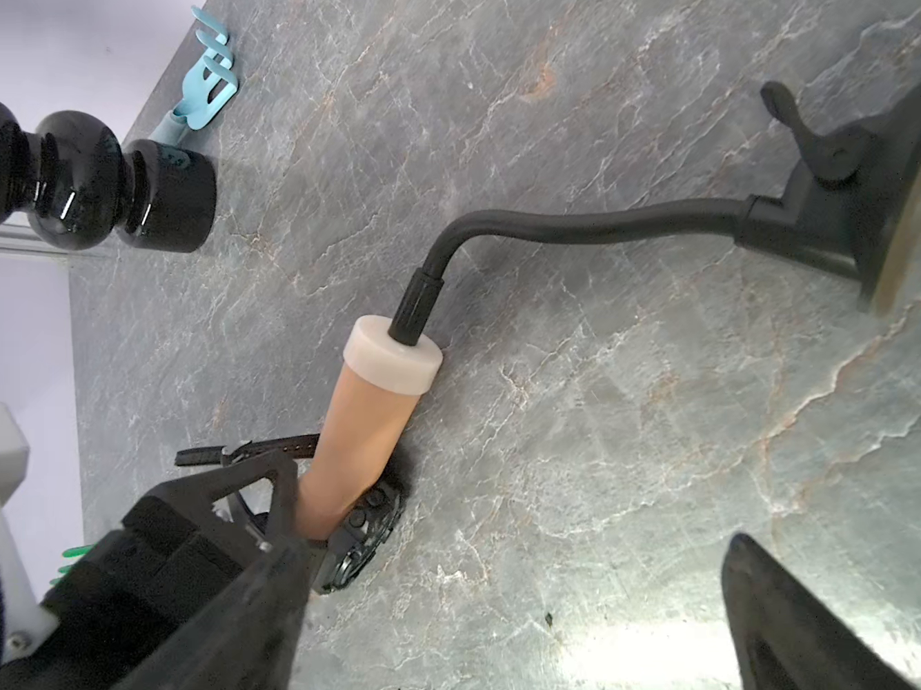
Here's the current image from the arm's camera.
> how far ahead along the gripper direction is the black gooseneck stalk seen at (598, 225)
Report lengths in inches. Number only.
5.0
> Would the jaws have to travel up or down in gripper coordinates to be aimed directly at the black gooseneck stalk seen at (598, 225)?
up
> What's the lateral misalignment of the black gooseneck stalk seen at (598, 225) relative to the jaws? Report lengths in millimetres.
right 35
